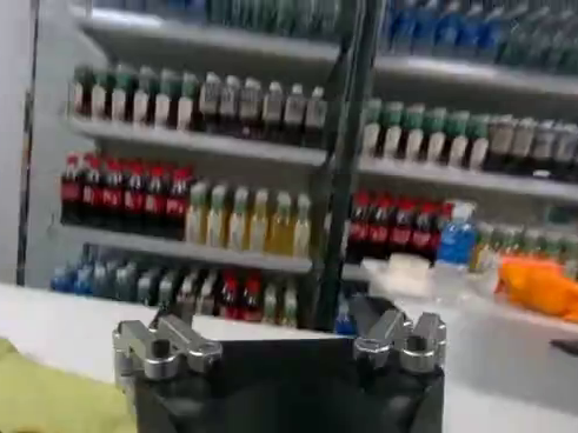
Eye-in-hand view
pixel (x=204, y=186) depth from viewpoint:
133 centimetres
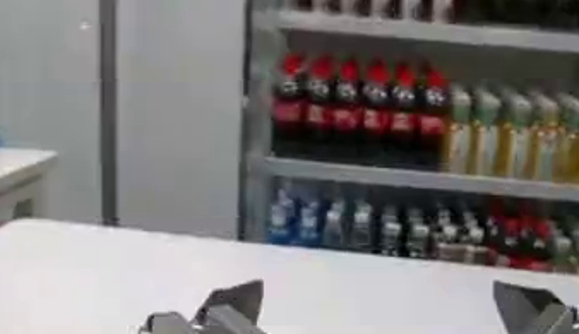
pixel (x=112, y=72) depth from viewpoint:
208 centimetres
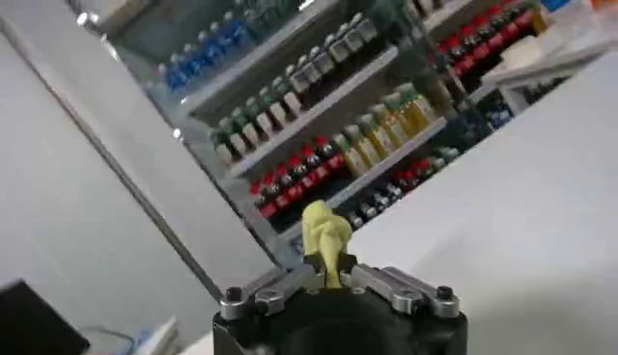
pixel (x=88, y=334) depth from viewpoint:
203 centimetres
